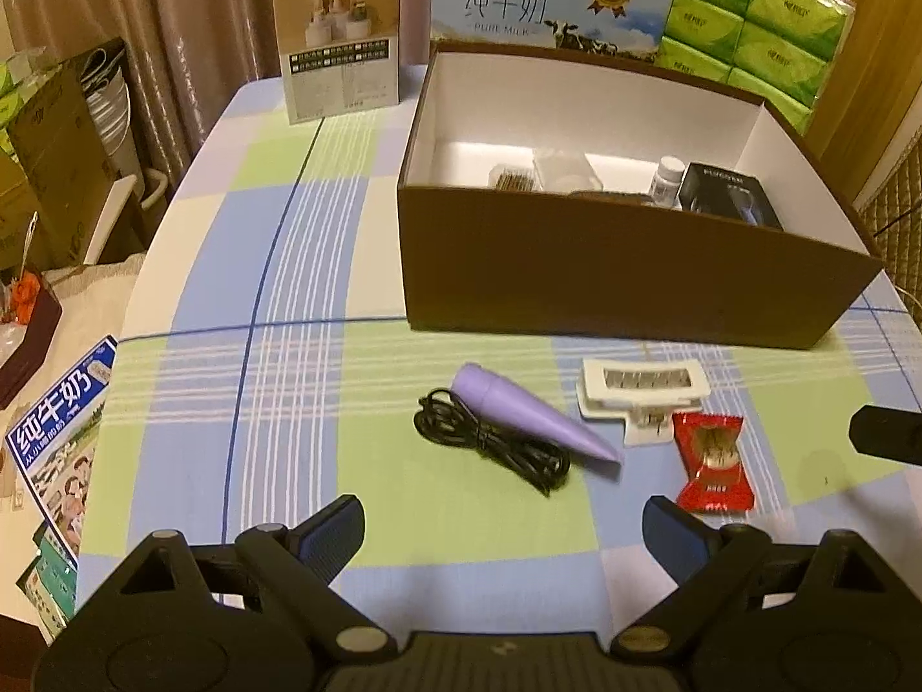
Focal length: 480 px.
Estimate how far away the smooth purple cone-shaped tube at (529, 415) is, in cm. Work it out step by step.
Real size ~ 10.8 cm
Opposite edges: (454, 378), (620, 461)
Size in pixels = sqrt((620 - 454)**2 + (461 - 378)**2) = 186 px
Distance = focal length * real size / size in pixels = 480 * 10.8 / 186 = 27.9 cm
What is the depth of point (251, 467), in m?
0.27
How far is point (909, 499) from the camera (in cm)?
29.3
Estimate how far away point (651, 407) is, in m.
0.28
